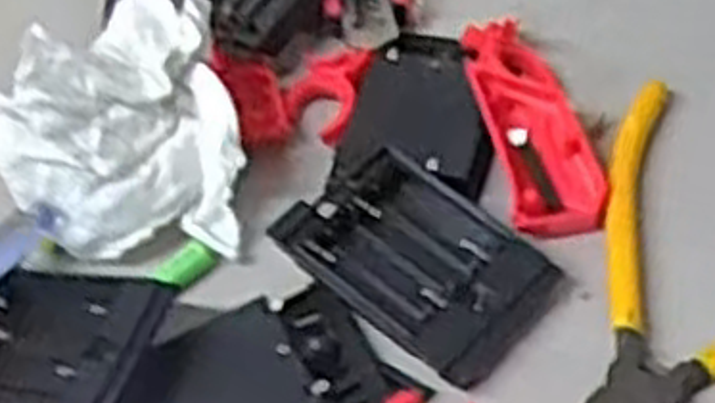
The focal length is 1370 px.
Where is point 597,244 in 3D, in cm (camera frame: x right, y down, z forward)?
(7.9, 1.4, 45.0)

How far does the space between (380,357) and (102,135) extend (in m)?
0.120

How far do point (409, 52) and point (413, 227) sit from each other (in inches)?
3.13

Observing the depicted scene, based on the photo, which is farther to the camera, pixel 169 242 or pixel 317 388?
pixel 169 242

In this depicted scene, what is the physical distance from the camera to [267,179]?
48.5cm

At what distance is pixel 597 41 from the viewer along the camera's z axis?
1.676ft

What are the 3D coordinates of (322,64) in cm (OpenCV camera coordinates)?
(-1.3, -5.0, 50.9)

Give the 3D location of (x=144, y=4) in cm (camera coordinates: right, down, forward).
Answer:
(-7.2, -6.7, 47.7)

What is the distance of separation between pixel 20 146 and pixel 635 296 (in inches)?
8.15

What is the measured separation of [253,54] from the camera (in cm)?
51.0

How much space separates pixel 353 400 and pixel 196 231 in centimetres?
8.8

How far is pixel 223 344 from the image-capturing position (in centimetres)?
43.0

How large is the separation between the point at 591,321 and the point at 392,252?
69 mm

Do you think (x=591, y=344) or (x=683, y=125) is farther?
(x=683, y=125)

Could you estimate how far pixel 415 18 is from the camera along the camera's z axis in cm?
52.3

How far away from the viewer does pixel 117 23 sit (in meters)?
0.473

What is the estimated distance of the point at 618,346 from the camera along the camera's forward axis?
42.1 centimetres

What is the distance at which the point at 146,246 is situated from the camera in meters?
0.469

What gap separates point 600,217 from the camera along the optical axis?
0.453m

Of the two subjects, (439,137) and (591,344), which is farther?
(439,137)

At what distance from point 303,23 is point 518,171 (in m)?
0.126
